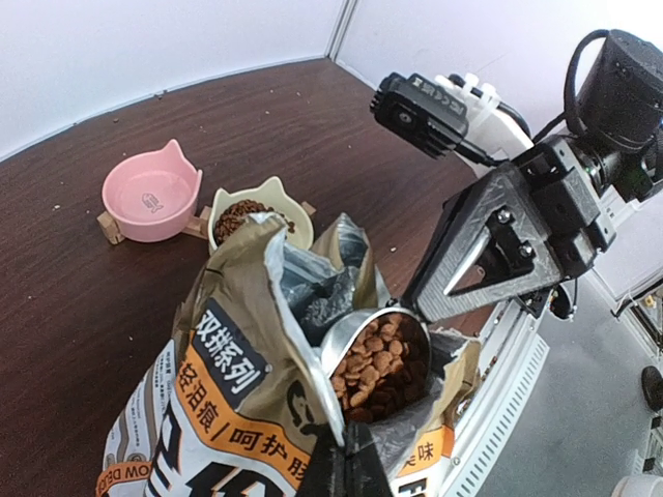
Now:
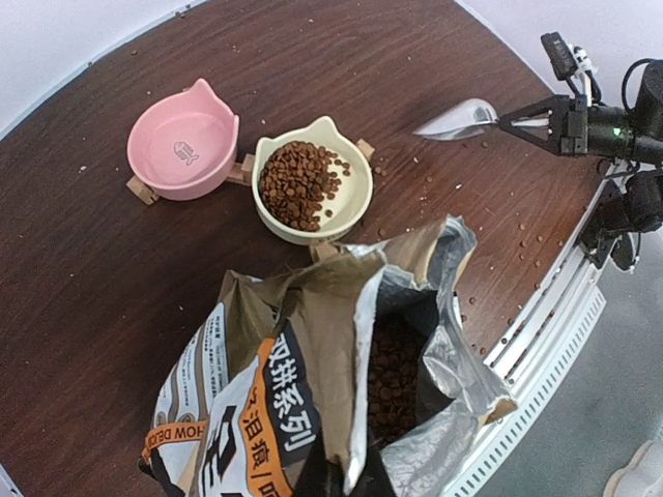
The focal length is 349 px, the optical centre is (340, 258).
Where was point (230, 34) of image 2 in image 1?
[198, 117]
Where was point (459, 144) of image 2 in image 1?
[393, 215]
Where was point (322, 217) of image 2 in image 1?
hidden
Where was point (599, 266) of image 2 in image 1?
[537, 316]
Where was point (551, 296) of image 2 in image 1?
[492, 344]
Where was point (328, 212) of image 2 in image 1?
hidden
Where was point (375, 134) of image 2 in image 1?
[318, 204]
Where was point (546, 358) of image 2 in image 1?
[496, 401]
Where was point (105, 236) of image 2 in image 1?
[67, 267]
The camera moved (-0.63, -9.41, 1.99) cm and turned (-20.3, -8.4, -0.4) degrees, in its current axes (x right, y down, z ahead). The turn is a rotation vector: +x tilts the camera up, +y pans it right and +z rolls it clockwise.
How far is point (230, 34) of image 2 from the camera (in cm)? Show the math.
In image 1: (198, 117)
Lens distortion: too large to triangulate
Depth by eye ≈ 44.8 cm
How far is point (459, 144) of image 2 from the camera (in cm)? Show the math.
In image 1: (393, 215)
Lens distortion: too large to triangulate
Depth by eye ≈ 46.9 cm
